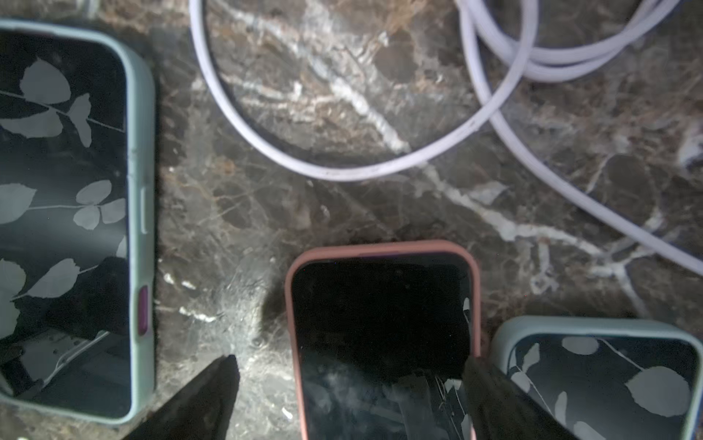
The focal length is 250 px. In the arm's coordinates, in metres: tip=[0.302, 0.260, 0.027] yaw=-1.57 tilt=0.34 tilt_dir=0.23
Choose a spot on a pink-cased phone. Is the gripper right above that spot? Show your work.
Pink-cased phone: pixel (430, 246)
Going straight down, the gripper lands at: (350, 354)
Gap right in the picture ≈ 0.030 m
Gap up in the picture ≈ 0.042 m
Picture right, in the arm's axes = (cos(yaw), sin(yaw)) = (cos(-1.57), sin(-1.57)) = (0.001, -1.000)
Picture up, in the arm's axes = (-sin(yaw), cos(yaw)) = (1.000, 0.001)
Move = gap right * picture right + gap up * picture up = 0.030 * (0.001, -1.000) + 0.042 * (1.000, 0.001) = (0.042, -0.030) m
New position = tip + move = (0.302, 0.260) + (0.042, -0.030) = (0.344, 0.230) m
Length of the move = sqrt(0.042^2 + (-0.030)^2) = 0.052 m
Lined up (within 0.02 m)? 0.052 >= 0.02, so no
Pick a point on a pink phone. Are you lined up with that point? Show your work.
Pink phone: pixel (384, 304)
Going straight down, the gripper lands at: (350, 354)
Gap right in the picture ≈ 0.013 m
Gap up in the picture ≈ 0.020 m
Picture right, in the arm's axes = (cos(yaw), sin(yaw)) = (cos(-1.57), sin(-1.57)) = (0.001, -1.000)
Picture up, in the arm's axes = (-sin(yaw), cos(yaw)) = (1.000, 0.001)
Move = gap right * picture right + gap up * picture up = 0.013 * (0.001, -1.000) + 0.020 * (1.000, 0.001) = (0.020, -0.013) m
New position = tip + move = (0.302, 0.260) + (0.020, -0.013) = (0.322, 0.247) m
Length of the move = sqrt(0.020^2 + (-0.013)^2) = 0.024 m
Lined up (within 0.02 m)? 0.024 >= 0.02, so no
